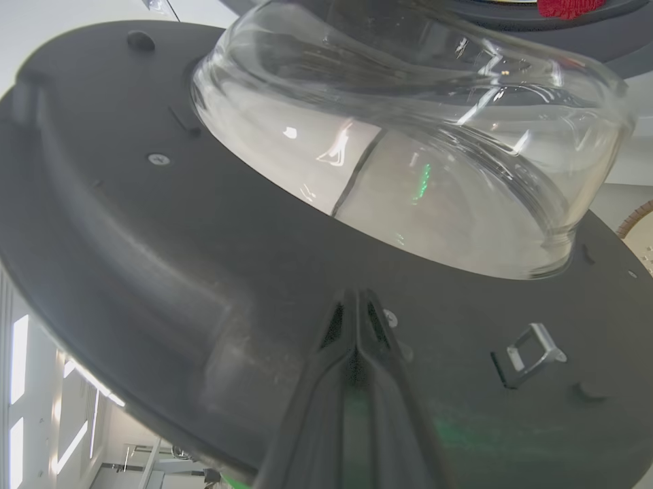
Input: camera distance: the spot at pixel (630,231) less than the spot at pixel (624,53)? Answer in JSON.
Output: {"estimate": false}
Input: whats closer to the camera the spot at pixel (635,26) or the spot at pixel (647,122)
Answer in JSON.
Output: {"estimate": "spot at pixel (635,26)"}
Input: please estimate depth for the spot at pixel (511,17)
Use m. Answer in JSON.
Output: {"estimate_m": 0.313}
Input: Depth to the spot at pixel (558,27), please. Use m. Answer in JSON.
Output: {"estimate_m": 0.288}
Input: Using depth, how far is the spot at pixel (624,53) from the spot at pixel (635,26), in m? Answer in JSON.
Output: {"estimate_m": 0.019}
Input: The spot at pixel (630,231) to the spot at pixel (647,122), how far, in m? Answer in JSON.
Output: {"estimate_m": 0.125}
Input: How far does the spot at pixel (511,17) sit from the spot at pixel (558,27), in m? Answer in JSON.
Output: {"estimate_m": 0.047}
